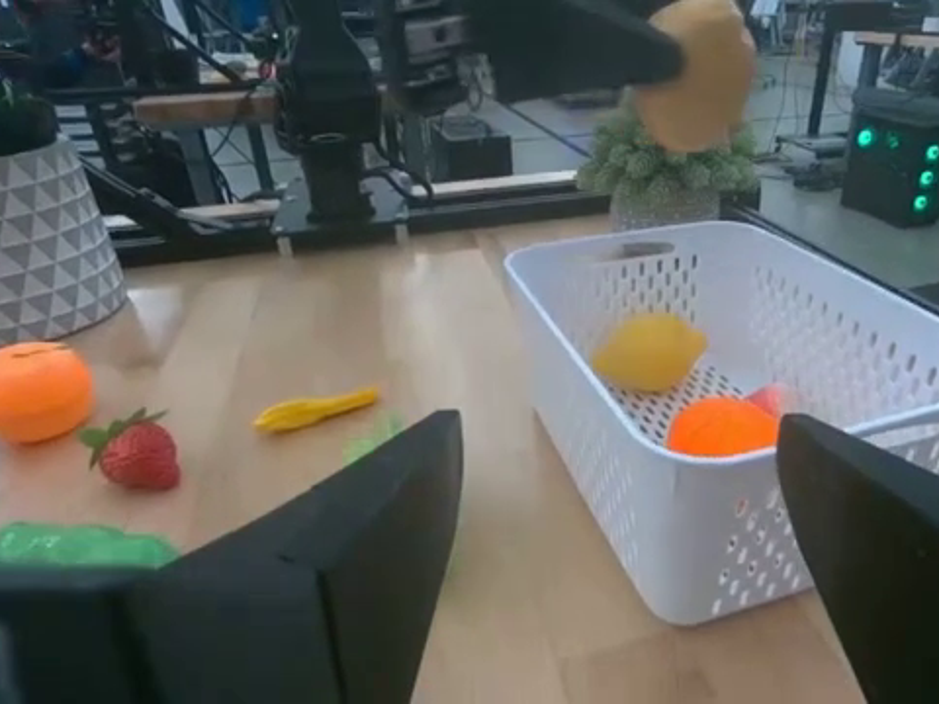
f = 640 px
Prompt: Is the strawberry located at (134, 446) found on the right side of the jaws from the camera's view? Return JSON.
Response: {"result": false}

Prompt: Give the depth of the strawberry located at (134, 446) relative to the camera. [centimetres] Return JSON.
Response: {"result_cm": 29.8}

